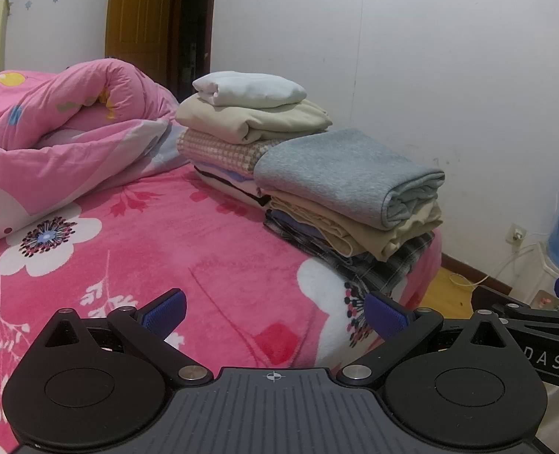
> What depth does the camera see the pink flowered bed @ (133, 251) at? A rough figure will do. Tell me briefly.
Around 396 millimeters.
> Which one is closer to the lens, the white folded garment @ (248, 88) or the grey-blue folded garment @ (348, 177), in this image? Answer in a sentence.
The grey-blue folded garment is in front.
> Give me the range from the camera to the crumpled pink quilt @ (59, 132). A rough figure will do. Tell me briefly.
528 millimeters.
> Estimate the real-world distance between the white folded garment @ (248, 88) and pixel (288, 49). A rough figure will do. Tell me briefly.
About 1295 millimeters.
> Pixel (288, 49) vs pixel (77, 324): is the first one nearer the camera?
nope
